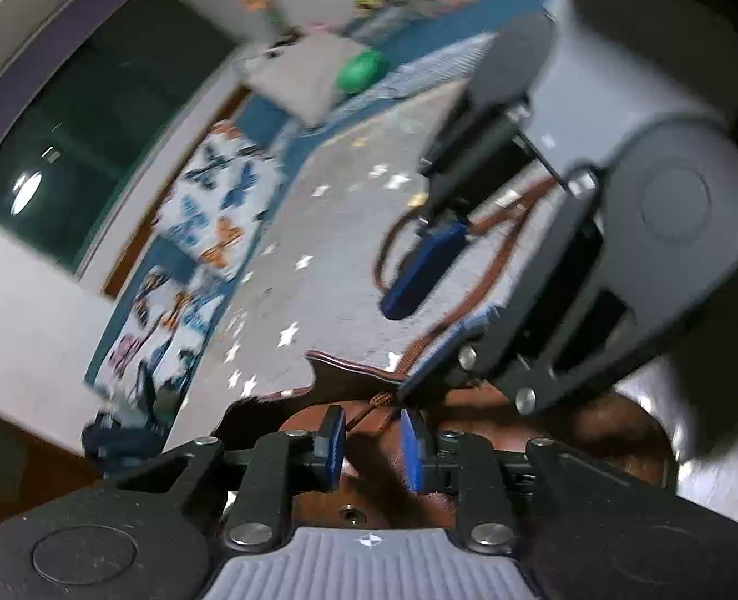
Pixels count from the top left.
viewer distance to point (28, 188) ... 1860 mm
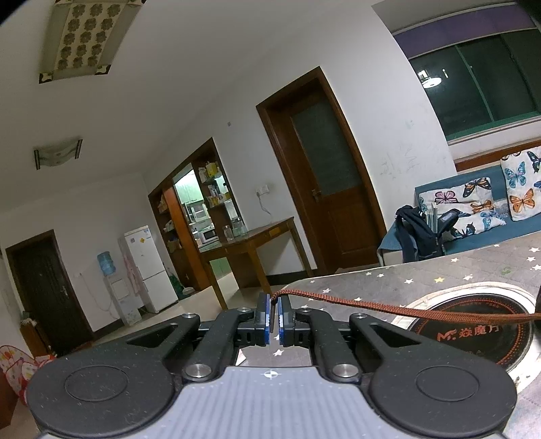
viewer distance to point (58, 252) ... 3129 mm
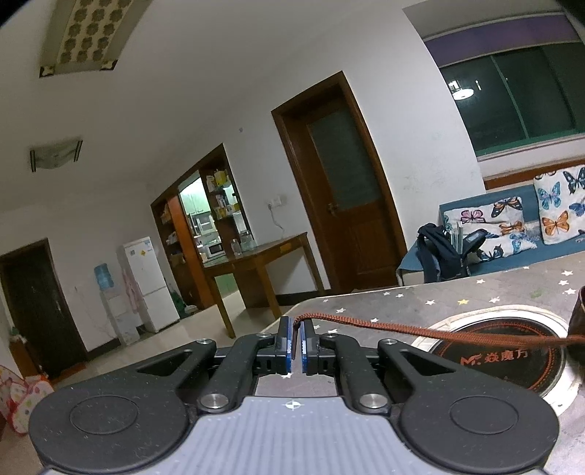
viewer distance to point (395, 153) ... 1995 mm
